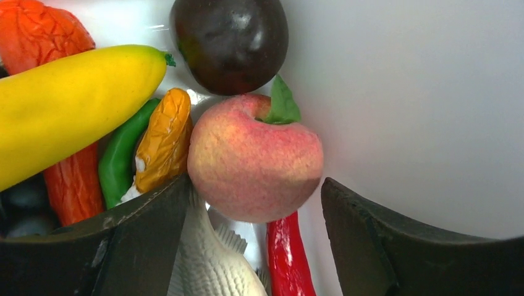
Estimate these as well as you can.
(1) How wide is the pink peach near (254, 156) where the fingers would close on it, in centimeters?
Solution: 6.6 cm
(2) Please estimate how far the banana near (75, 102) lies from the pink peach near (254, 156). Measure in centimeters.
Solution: 7.3 cm
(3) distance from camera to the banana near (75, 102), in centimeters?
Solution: 10.0 cm
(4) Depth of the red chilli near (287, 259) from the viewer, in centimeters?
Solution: 18.8 cm
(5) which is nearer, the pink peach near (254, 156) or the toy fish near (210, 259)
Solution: the pink peach
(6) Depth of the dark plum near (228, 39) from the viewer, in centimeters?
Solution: 12.2 cm
